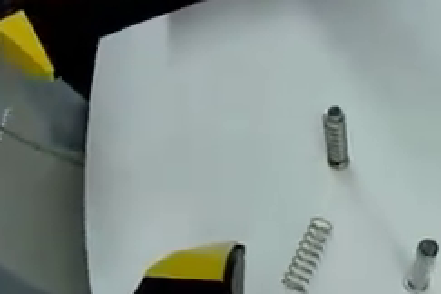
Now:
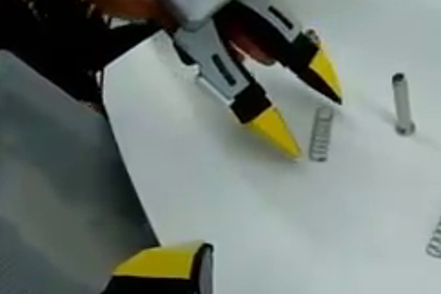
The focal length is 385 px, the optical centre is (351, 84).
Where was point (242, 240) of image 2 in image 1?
out of view
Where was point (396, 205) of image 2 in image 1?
out of view
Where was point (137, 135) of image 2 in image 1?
[107, 146]
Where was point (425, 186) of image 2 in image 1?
out of view
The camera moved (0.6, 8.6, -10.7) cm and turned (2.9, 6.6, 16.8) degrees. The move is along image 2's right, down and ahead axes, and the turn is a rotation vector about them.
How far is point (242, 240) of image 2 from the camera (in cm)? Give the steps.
Match in image 1: out of view, so can't triangulate
Depth by eye ≈ 27.1 cm
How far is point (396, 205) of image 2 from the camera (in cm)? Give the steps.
Match in image 1: out of view, so can't triangulate
Depth by eye ≈ 27.4 cm
